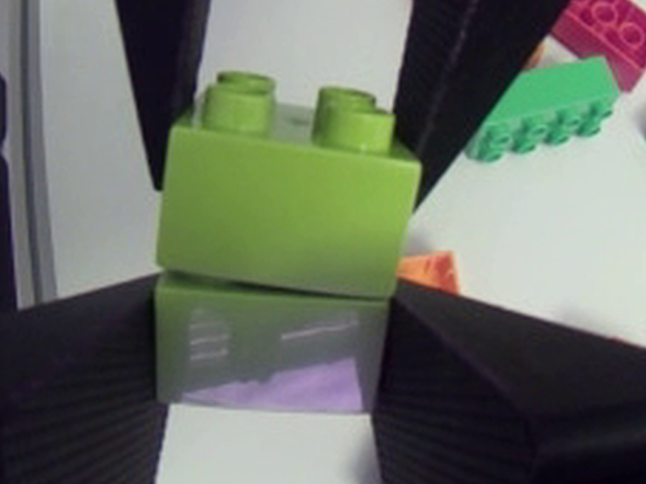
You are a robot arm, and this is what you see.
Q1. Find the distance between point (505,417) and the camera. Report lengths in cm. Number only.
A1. 5.0

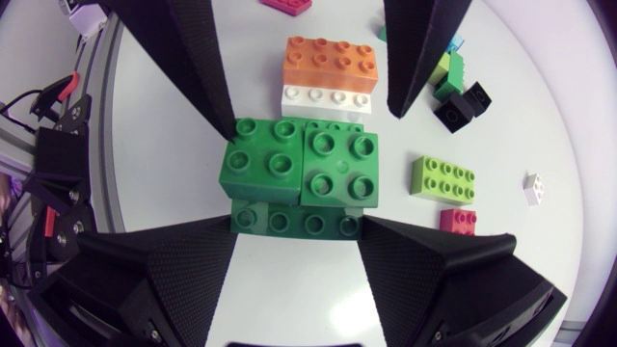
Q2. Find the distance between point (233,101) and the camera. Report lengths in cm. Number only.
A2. 18.5

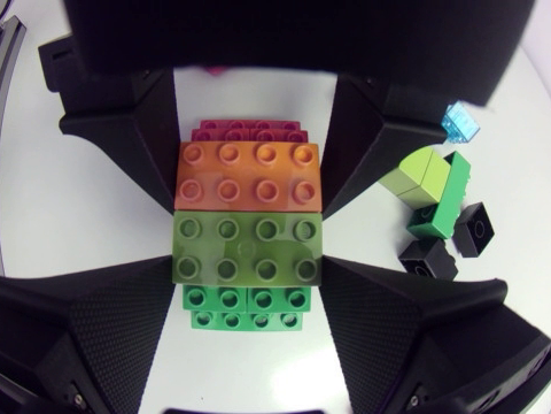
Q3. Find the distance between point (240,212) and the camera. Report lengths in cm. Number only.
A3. 12.0

